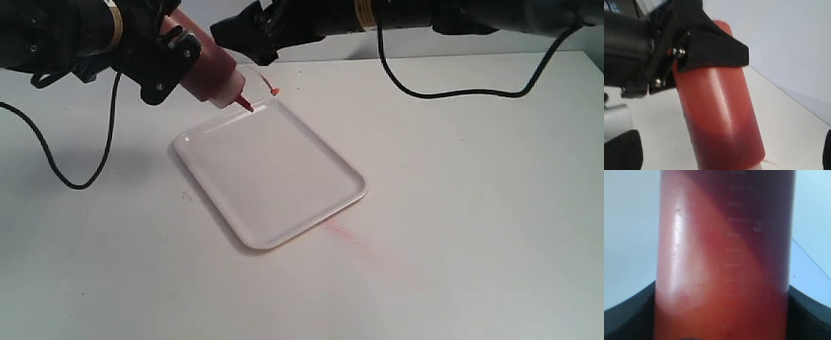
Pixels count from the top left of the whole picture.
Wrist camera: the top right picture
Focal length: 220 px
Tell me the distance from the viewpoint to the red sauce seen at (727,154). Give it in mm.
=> ~154 millimetres
